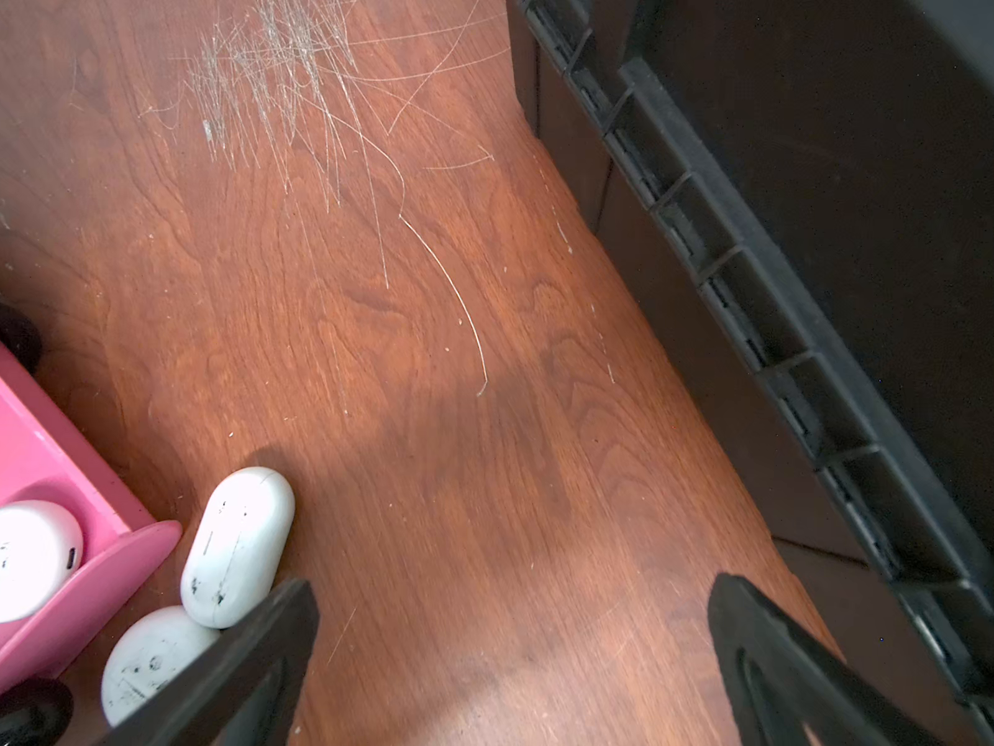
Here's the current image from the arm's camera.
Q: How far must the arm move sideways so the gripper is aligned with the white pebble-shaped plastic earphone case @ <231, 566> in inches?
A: 5.2 inches to the left.
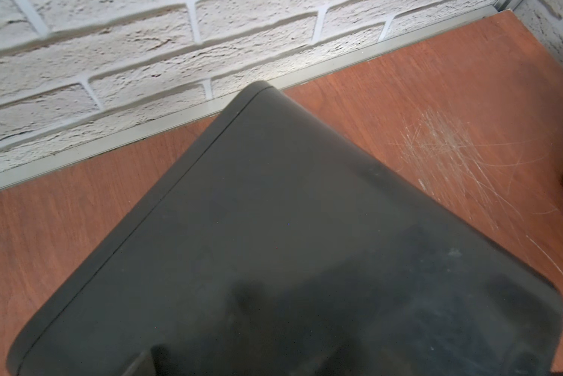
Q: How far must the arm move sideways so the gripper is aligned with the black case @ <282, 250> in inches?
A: 0.3 inches to the right.
